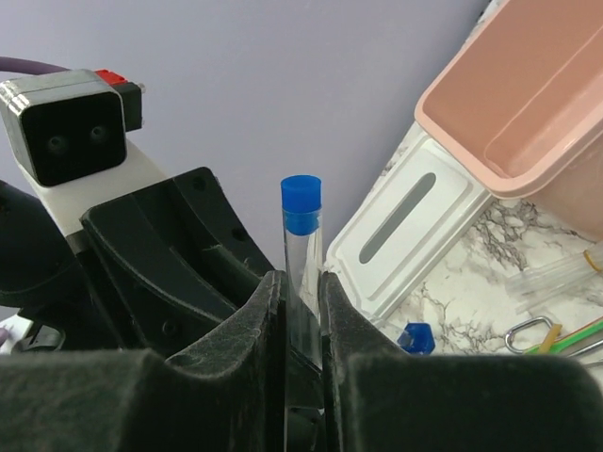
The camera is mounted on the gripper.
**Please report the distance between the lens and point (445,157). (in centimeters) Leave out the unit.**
57.9

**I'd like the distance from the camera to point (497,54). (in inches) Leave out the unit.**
16.7

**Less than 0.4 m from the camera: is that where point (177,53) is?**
No

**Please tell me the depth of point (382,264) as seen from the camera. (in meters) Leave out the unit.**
0.582

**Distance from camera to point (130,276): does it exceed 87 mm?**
Yes

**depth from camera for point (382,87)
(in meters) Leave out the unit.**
0.741

